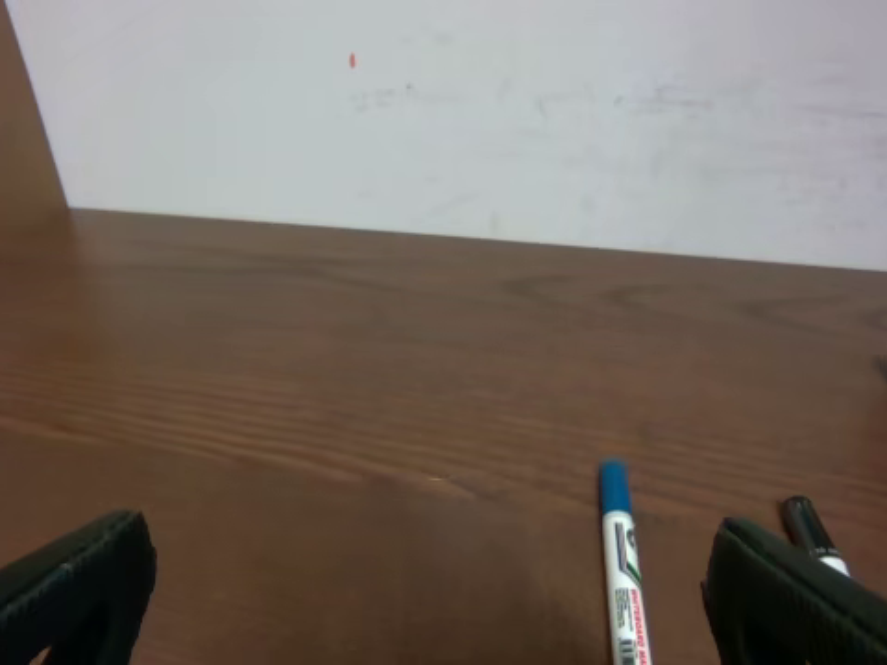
### how do i move the hand so it points straight at the blue-capped white marker @ (625, 580), left/right and up/down
right by 8.8 centimetres, then down by 14.1 centimetres

### The black marker @ (801, 519): how far in front of the fingers, along the direction the hand points?
approx. 15.7 centimetres

### If the gripper were to line up with the black marker @ (801, 519), would it shift left or right?
right

### find the forward offset of the blue-capped white marker @ (625, 580) from the fingertips along the tool axis
approx. 11.7 centimetres

